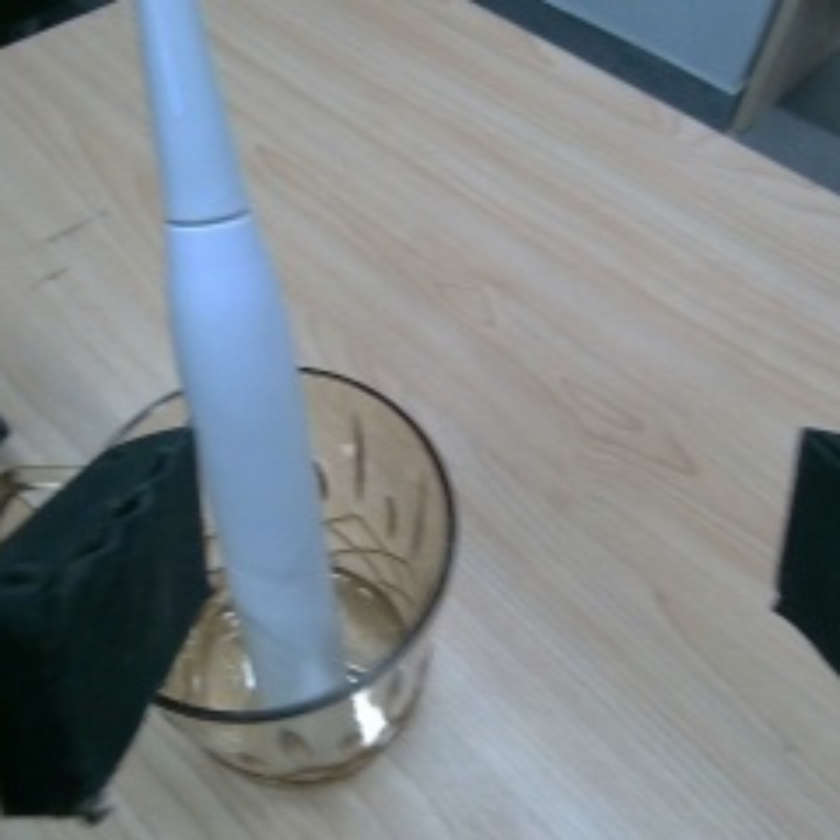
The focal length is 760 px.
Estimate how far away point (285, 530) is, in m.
0.16
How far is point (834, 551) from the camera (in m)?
0.08
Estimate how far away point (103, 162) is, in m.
0.36
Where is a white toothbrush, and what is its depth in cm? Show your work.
Location: (239, 386)
Edges: (179, 361), (293, 339)
Span in the image = √((293 − 179)² + (361 − 339)²) = 116 px
Real span ≈ 2.2 cm
Distance from the camera = focal length × real span / span in the image = 760 × 2.2 / 116 = 14.4 cm
